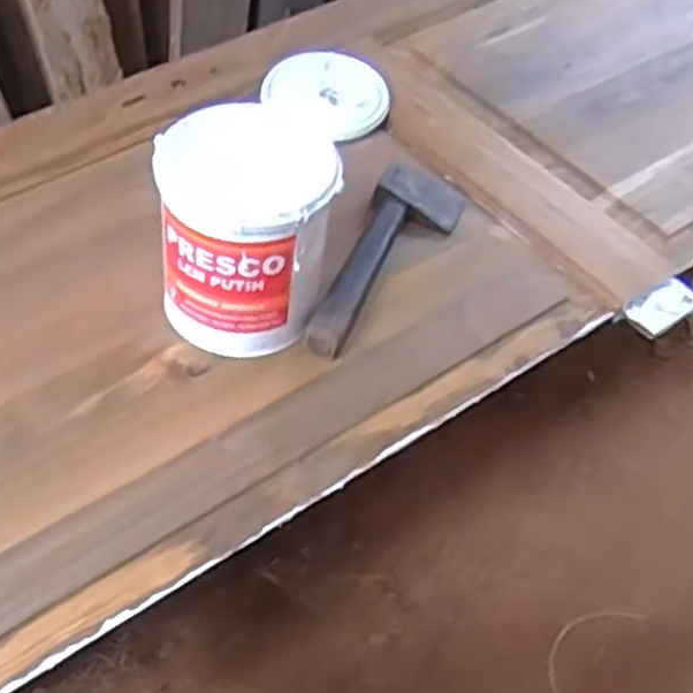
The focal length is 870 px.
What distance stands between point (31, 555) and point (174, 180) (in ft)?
1.247

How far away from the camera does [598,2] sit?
5.007ft

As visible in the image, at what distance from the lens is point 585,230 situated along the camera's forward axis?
116.7 cm

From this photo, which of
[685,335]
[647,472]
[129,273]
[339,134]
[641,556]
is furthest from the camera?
[685,335]

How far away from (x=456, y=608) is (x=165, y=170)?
3.225 feet

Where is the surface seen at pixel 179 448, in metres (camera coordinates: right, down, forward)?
(-0.172, 0.105, 0.871)

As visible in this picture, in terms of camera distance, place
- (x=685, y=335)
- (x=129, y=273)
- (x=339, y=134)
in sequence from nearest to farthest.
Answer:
(x=129, y=273) < (x=339, y=134) < (x=685, y=335)

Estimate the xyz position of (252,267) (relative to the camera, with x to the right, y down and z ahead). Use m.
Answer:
(-0.094, -0.072, 0.872)

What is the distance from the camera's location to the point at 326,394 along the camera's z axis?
3.076ft

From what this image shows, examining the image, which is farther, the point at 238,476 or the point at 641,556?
the point at 641,556

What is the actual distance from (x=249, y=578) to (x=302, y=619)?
4.66 inches

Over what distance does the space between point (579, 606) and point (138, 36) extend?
4.118 ft

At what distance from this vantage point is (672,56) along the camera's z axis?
4.712ft

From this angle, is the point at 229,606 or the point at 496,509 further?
the point at 496,509

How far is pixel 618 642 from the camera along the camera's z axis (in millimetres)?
1486

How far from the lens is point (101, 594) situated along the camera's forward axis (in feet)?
2.457

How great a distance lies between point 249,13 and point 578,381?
92.1 cm

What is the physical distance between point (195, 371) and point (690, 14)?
1.058 metres

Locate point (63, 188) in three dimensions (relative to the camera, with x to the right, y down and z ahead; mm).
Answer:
(-356, -192, 1109)

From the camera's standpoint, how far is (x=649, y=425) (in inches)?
72.51

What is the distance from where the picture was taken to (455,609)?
4.966 ft

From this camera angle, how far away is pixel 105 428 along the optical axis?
87.3 centimetres

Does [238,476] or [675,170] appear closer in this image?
[238,476]
